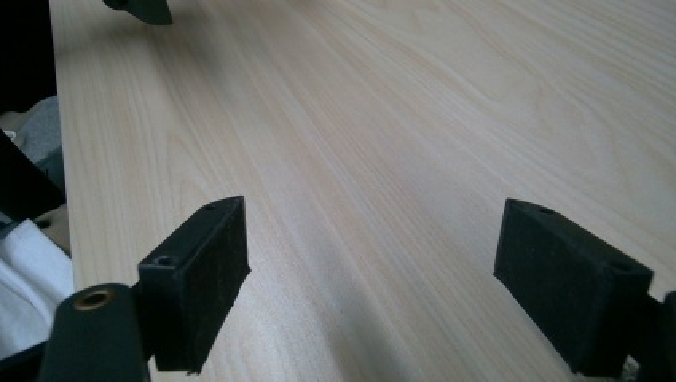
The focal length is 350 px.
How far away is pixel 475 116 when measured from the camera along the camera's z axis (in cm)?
17.4

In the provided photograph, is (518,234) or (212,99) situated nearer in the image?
(518,234)

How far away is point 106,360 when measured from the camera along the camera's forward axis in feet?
0.156

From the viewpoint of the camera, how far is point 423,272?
0.460 feet

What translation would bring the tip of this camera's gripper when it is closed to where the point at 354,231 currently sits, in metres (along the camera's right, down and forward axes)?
(-0.001, 0.012, 0.043)

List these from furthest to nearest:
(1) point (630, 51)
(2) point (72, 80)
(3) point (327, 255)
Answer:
(2) point (72, 80) > (1) point (630, 51) > (3) point (327, 255)

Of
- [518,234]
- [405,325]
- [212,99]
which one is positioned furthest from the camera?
[212,99]

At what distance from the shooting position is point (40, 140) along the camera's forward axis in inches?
53.83

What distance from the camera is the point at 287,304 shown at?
0.474 ft

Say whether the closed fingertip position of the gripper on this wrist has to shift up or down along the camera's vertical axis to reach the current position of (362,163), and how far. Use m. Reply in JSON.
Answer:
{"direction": "up", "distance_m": 0.020}

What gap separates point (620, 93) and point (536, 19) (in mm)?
68

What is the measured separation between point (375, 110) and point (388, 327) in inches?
4.44

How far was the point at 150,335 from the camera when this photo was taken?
6.6 cm

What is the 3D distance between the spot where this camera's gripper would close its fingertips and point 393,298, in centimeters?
4.6

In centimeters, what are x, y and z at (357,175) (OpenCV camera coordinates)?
(1.0, -0.7, 17.1)

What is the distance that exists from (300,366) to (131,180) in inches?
5.81

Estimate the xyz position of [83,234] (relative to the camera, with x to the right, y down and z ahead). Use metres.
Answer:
(-0.139, 0.024, 0.188)

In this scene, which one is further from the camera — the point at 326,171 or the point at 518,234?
the point at 326,171

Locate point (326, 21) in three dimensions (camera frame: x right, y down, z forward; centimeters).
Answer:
(-0.8, -12.0, 24.4)

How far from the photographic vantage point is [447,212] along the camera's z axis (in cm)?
15.1

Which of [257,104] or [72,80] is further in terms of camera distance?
[72,80]

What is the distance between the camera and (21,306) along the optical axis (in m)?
0.243

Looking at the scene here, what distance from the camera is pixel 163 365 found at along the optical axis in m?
0.068

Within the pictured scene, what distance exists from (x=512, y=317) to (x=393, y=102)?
120mm

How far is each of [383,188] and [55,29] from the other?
368 millimetres

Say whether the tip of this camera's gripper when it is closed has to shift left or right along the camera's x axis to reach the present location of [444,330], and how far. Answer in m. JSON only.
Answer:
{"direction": "right", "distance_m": 0.030}

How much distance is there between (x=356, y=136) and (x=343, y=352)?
0.105 meters
